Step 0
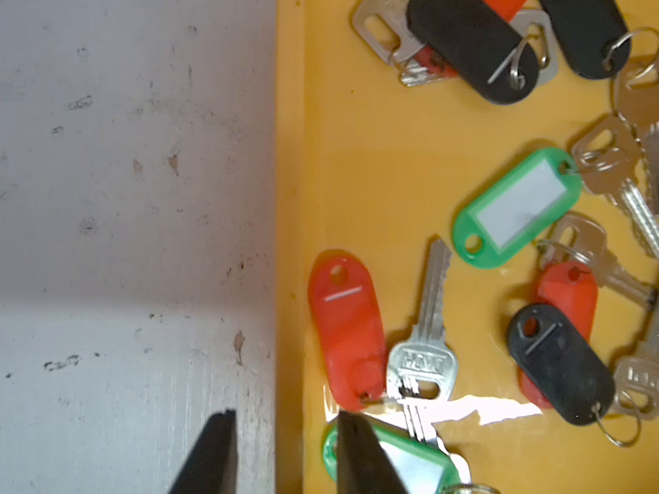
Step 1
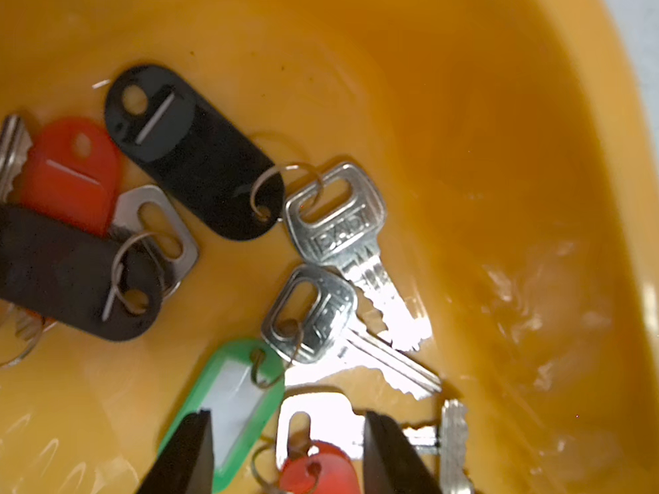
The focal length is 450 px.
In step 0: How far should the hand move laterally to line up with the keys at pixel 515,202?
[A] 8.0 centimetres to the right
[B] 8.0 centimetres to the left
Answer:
[A]
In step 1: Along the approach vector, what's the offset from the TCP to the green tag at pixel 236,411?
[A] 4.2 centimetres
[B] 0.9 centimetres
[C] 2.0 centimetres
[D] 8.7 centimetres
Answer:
[C]
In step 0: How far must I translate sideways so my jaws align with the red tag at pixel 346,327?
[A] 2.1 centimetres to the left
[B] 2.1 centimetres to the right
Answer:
[B]
